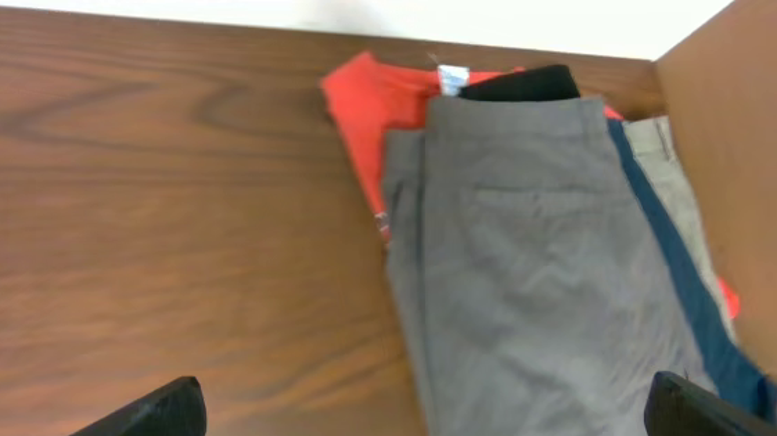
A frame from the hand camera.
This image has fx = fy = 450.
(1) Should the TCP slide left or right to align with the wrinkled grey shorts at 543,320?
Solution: right
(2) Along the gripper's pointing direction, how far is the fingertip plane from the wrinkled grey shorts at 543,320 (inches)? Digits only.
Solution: 10.2
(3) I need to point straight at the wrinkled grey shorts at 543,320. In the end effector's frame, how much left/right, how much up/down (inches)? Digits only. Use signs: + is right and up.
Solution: (4.1, -5.9)
